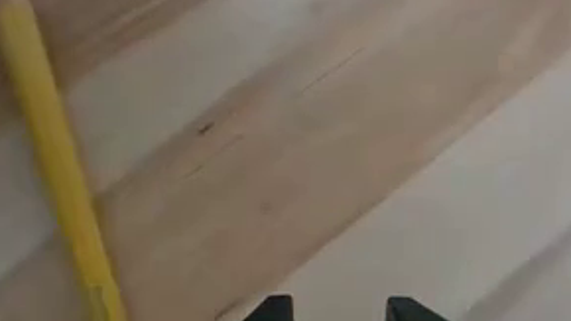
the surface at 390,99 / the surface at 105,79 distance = 65 millimeters
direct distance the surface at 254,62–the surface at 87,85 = 35 millimeters
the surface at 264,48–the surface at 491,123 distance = 63 millimeters
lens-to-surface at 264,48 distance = 139 millimeters
